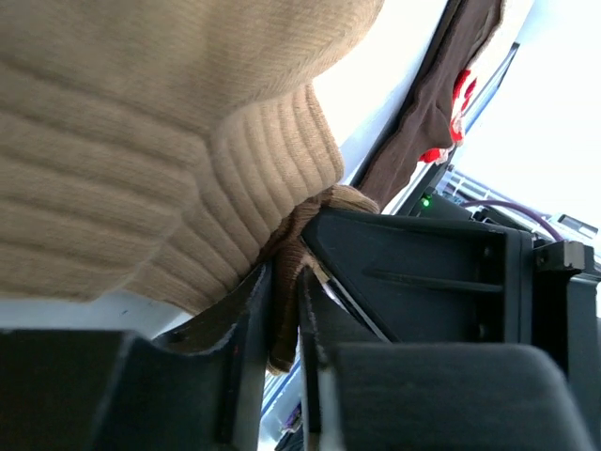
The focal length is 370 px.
Query: What's the as-the-crow-flies distance from the surface at column 205, row 192 to the surface at column 411, row 273? A rough figure will do.
Result: 9 cm
Query: Please report the distance between the lens and the surface at column 210, row 262. A rough figure will do.
Result: 11 cm
Query: How far would I have to move to get from the surface at column 124, row 170 to the surface at column 210, row 262 in a straight line? A rough figure will do.
Result: 5 cm
Query: For the surface at column 411, row 273 and the surface at column 306, row 48, whose distance to the camera is larger?
Result: the surface at column 411, row 273
